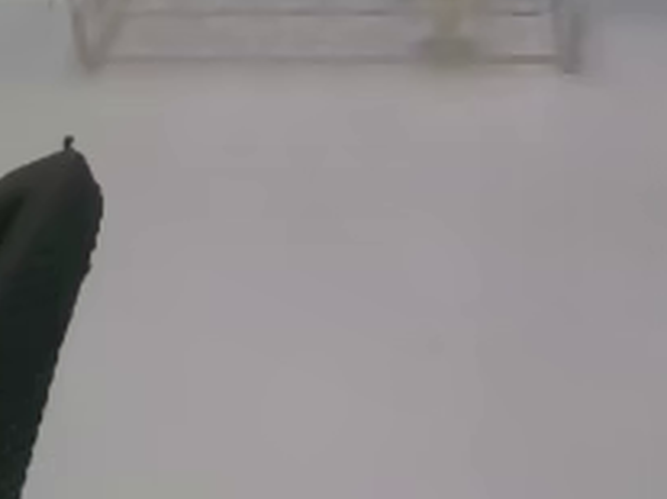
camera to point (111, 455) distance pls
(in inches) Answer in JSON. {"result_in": 13}
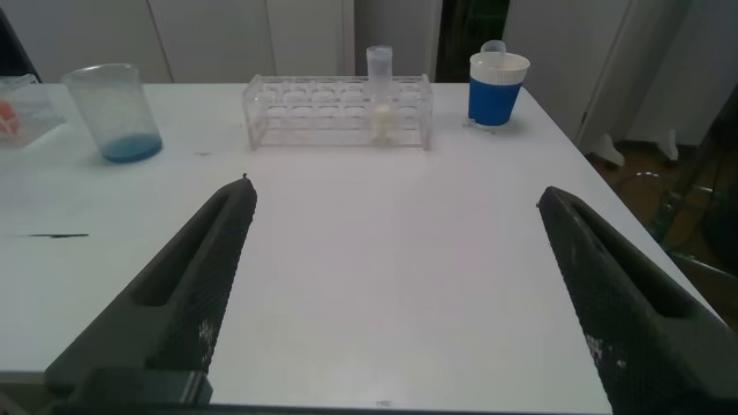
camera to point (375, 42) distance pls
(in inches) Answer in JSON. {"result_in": 51}
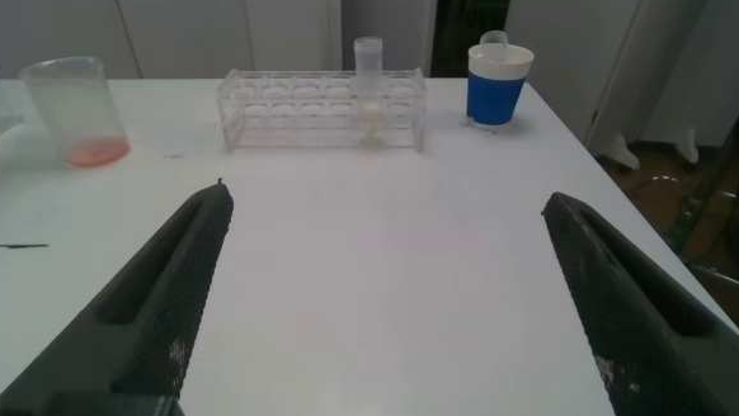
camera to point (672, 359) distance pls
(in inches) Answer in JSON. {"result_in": 3}
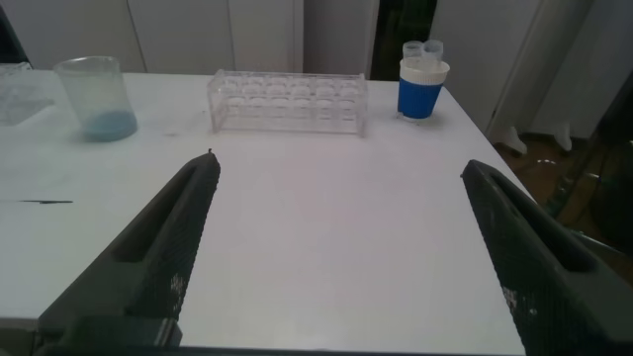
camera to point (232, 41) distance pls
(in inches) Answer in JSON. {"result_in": 53}
